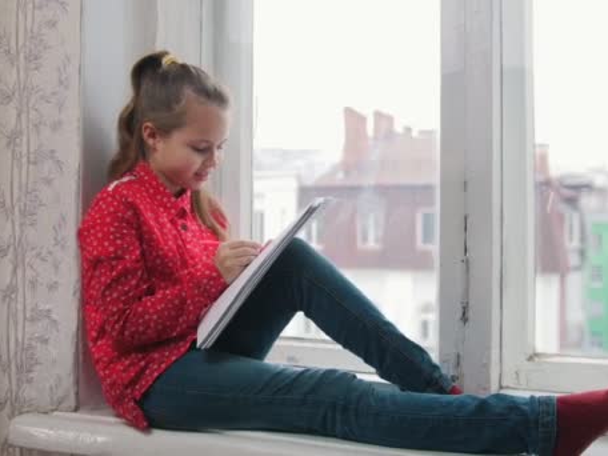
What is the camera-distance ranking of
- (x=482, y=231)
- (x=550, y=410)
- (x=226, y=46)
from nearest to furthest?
1. (x=550, y=410)
2. (x=482, y=231)
3. (x=226, y=46)

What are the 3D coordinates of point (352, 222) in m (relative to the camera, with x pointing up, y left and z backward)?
(0.01, -0.08, -1.42)

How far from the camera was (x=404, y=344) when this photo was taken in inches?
45.4

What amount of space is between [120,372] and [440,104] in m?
0.62

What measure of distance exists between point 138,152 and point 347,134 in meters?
0.36

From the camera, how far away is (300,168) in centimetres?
147

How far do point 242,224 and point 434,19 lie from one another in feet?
1.58

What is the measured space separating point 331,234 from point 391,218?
11 cm

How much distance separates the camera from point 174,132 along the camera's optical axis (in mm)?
1265

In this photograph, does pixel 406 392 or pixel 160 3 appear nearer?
pixel 406 392

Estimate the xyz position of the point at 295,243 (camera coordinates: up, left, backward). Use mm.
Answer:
(-23, 13, -1228)

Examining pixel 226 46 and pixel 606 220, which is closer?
pixel 606 220

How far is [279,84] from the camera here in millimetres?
1491

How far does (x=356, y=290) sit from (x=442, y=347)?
187 millimetres

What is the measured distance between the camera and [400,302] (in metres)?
1.39

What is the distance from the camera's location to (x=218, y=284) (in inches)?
45.0

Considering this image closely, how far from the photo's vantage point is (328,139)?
1.45 metres

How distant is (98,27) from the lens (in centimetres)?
134

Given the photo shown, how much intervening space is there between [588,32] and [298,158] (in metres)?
0.51

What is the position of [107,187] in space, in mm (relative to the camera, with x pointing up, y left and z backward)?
(61, 295, -1250)

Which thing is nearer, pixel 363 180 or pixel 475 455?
pixel 475 455

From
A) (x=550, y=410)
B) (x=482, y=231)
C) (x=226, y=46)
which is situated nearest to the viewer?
(x=550, y=410)

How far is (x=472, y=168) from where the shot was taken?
49.7 inches
